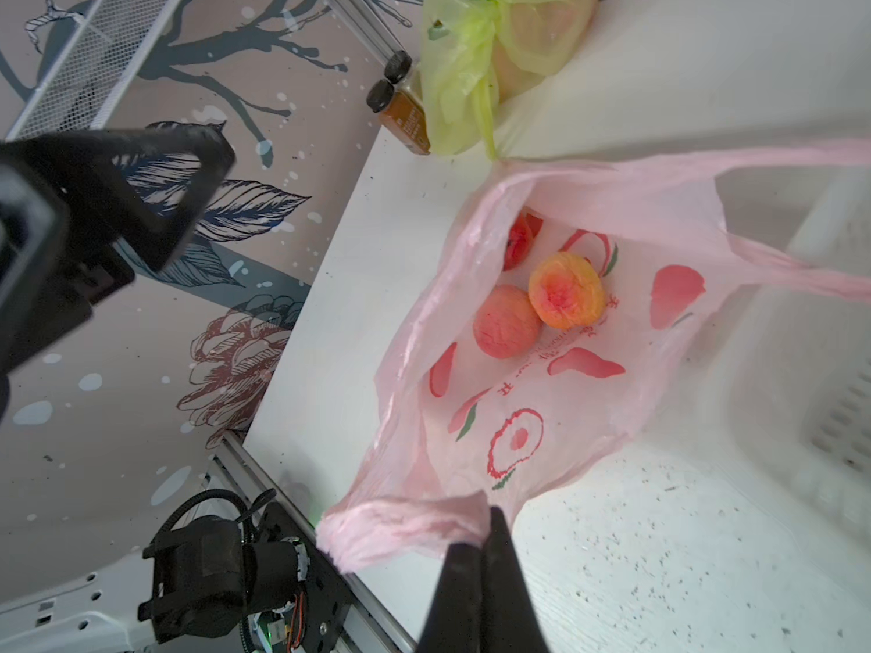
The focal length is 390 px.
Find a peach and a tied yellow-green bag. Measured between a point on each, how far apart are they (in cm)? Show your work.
Peach: pixel (565, 286), depth ≈ 34.4 cm
Tied yellow-green bag: pixel (507, 10), depth ≈ 37.1 cm
Gap in the image plane ≈ 25.0 cm
Depth gap = 37.1 − 34.4 = 2.7 cm
Straight-line distance = √(gap in the image plane² + depth gap²) = √(25.0² + 2.7²) = 25.1 cm
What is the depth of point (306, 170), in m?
0.715
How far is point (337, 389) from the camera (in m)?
0.545
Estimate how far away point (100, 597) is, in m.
0.324
